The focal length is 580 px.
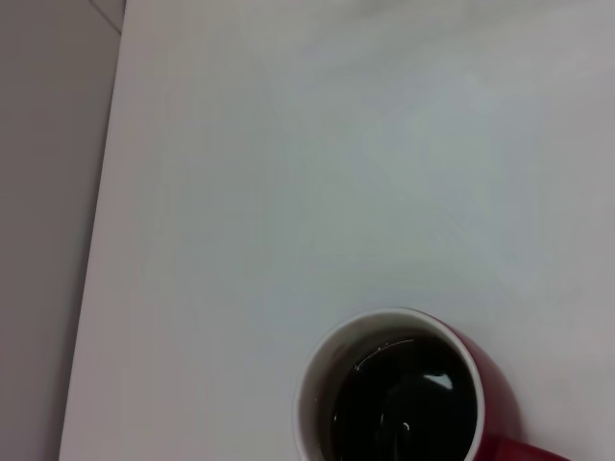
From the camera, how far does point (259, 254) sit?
0.39 metres

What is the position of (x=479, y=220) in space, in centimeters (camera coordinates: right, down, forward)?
(10.3, -0.7, 33.8)

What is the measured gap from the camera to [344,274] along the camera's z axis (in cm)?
35.9

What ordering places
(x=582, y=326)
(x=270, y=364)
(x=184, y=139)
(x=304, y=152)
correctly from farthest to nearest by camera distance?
(x=184, y=139)
(x=304, y=152)
(x=270, y=364)
(x=582, y=326)

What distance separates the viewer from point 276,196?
0.41 m

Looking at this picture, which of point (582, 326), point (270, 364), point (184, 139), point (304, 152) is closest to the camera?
point (582, 326)

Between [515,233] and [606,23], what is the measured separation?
5.83 inches

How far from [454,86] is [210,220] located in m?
0.19

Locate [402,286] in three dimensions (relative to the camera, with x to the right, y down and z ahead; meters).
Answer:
(0.059, 0.031, 0.340)

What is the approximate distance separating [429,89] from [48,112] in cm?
28.6

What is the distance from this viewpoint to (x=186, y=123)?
47.8cm

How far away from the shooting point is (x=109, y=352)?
1.346 feet

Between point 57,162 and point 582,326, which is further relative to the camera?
point 57,162

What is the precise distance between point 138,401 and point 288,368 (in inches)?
4.24

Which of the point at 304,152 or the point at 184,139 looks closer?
the point at 304,152

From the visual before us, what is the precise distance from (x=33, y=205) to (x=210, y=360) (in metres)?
0.17

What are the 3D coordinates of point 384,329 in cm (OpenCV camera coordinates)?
(4.0, 4.7, 28.3)

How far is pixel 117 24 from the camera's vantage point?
0.57m

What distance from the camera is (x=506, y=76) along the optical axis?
0.37 meters

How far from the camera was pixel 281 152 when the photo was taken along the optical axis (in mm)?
423

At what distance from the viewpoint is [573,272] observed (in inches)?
12.01

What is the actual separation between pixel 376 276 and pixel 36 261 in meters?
0.24

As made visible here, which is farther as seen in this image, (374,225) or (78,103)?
(78,103)
